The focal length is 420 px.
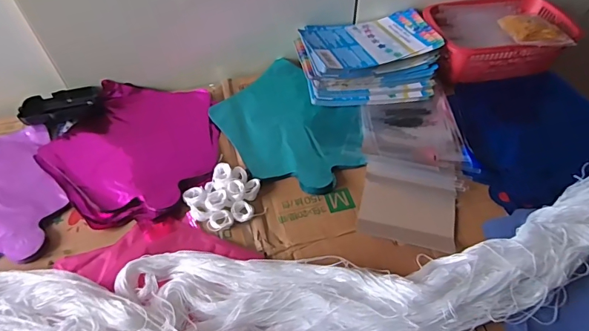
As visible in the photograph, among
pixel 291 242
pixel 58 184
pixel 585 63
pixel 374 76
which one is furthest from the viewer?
pixel 585 63

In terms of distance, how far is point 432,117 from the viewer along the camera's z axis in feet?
2.069

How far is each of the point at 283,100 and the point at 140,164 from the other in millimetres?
234

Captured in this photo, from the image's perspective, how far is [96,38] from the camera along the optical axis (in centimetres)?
64.5

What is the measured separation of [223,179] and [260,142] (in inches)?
3.42

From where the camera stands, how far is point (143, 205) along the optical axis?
1.728 ft

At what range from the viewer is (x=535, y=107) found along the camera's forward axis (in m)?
0.647

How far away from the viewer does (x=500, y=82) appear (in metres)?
0.674

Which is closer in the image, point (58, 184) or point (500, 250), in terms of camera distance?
point (500, 250)

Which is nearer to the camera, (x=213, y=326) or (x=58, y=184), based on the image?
(x=213, y=326)

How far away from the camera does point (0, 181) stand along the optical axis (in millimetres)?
569

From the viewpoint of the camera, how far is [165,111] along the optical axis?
0.651 meters

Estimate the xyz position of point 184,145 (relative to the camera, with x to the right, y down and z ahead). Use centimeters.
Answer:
(-15.8, -2.9, 60.1)

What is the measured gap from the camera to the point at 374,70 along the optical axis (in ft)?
2.060

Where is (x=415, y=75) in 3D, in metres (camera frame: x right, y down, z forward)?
(0.186, -0.138, 0.644)

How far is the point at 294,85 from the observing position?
683 millimetres

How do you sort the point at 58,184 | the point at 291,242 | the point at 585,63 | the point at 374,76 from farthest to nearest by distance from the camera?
the point at 585,63
the point at 374,76
the point at 58,184
the point at 291,242

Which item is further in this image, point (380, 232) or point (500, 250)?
point (380, 232)

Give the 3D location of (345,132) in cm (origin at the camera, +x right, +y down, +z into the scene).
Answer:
(7.4, -4.7, 60.2)

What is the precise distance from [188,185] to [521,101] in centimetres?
52.3

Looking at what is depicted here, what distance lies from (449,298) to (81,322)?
0.368m

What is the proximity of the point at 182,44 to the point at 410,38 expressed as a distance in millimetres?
369

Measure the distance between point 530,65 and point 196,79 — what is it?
545mm
